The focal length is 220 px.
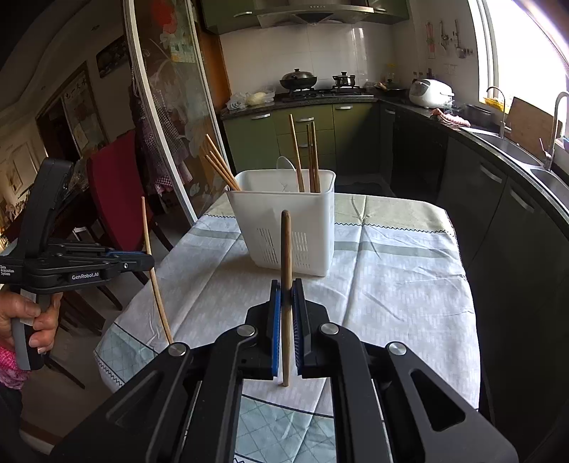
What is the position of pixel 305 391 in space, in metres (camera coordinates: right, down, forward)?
(0.027, 0.189, 0.215)

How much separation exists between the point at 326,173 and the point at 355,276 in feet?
0.546

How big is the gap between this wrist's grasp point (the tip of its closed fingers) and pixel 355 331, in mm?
190

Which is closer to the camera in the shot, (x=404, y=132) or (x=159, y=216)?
(x=404, y=132)

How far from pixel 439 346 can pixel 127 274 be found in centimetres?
194.7

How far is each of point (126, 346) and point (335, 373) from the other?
39.5cm

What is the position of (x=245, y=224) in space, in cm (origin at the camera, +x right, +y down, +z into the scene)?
(-5.4, -1.5, 31.6)

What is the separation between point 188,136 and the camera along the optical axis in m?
1.056

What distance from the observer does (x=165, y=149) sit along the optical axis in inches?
31.35

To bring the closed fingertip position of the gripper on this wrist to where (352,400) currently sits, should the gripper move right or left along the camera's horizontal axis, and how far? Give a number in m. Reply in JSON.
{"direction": "right", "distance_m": 0.018}

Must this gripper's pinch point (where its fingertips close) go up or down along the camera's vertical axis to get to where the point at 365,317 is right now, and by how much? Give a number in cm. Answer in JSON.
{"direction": "down", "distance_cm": 7.8}

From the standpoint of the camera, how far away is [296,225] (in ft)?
0.931

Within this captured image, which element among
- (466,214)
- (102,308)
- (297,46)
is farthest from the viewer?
(297,46)

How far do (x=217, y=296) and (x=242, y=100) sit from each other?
1.788 m

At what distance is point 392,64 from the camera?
1.491m

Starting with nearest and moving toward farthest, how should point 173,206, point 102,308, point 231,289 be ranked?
point 231,289 → point 102,308 → point 173,206

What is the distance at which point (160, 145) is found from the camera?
0.776 meters

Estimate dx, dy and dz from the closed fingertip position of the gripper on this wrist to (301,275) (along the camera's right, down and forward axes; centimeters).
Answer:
(3.0, 2.9, 22.5)

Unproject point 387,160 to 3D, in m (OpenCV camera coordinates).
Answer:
(0.847, -0.600, 1.558)

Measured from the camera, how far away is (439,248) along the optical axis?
0.335m

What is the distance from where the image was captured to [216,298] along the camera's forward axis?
343mm

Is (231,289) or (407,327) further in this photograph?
(231,289)

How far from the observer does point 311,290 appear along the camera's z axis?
32.8 cm

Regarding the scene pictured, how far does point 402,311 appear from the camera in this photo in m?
0.269

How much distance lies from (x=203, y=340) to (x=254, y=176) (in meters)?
0.260

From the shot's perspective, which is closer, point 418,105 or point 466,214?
point 466,214

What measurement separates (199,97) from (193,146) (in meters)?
0.417
